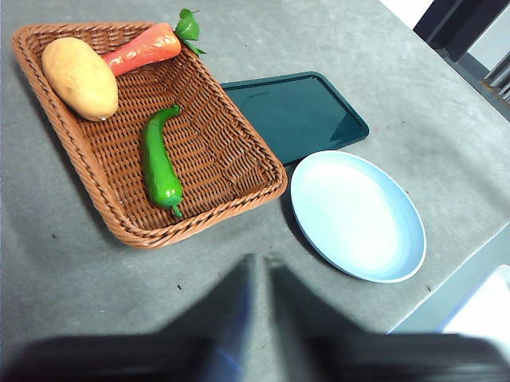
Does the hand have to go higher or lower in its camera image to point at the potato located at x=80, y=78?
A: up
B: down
A
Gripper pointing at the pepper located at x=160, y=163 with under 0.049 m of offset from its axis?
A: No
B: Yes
A
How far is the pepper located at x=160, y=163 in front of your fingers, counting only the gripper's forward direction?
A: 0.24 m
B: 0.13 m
A
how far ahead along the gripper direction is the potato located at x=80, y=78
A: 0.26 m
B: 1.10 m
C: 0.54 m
A
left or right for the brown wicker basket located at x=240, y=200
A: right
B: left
B
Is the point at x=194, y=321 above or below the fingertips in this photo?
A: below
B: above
A
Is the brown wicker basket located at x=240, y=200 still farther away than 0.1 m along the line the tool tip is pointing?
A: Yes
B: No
A
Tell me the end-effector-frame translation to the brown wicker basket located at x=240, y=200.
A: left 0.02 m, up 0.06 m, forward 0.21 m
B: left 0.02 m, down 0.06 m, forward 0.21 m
B
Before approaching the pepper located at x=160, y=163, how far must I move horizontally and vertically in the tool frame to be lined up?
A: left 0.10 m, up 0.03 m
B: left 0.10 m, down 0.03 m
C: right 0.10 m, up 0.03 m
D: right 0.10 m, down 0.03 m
B
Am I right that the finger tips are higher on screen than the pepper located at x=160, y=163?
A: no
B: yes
A
